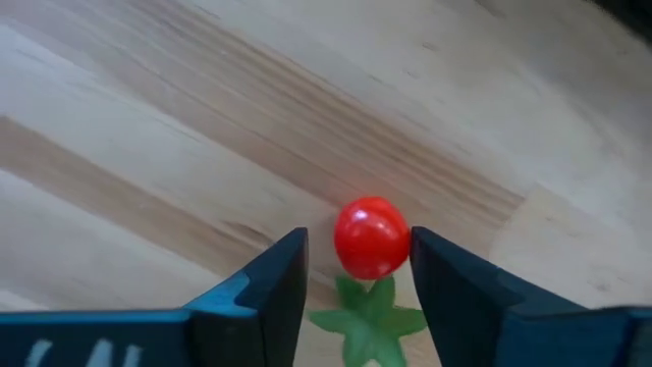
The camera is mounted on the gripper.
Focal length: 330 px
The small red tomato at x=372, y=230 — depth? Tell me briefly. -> Along the camera's viewing axis, the small red tomato at x=372, y=230 is 10.2cm out.
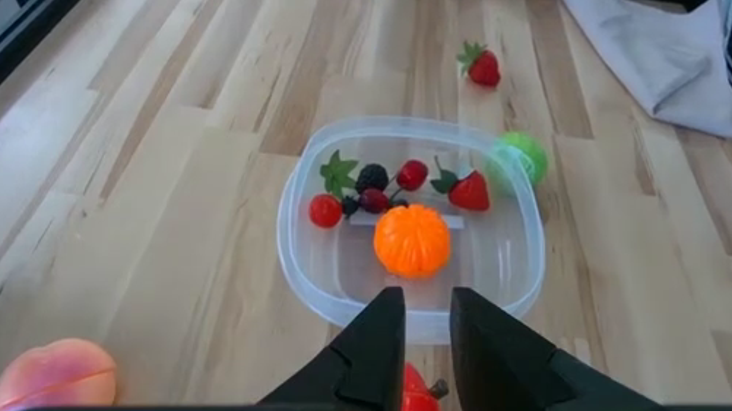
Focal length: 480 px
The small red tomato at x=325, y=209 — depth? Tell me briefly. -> Along the camera's viewing axis, the small red tomato at x=325, y=209 is 34.3cm out.
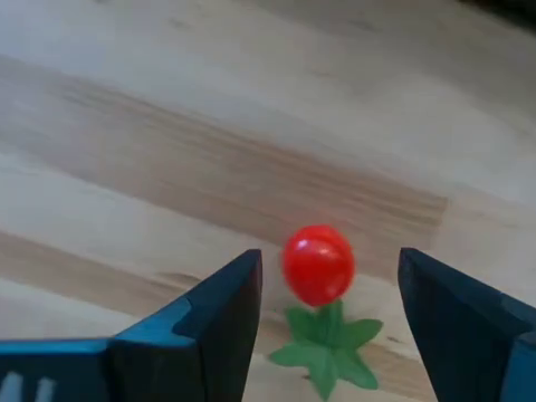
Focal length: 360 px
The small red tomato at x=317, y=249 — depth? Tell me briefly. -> Along the camera's viewing axis, the small red tomato at x=317, y=249 is 12.1cm out.
